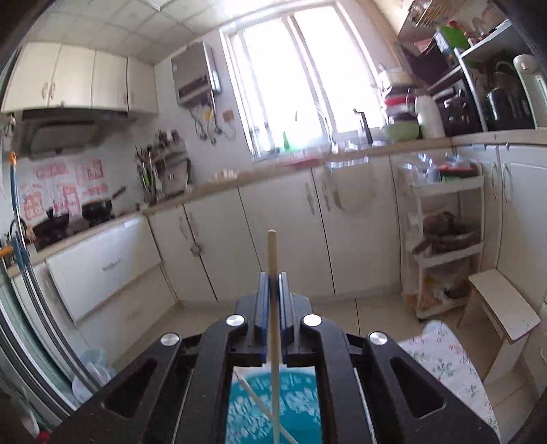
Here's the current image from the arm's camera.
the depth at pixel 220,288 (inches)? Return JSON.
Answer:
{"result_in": 50.2}
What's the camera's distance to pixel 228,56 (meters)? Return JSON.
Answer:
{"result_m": 1.317}
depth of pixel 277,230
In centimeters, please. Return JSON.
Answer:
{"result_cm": 106.2}
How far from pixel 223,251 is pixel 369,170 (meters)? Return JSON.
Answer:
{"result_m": 0.874}
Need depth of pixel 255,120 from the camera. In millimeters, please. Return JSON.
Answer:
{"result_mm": 1483}
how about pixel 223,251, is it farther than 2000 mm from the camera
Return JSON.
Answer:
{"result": false}
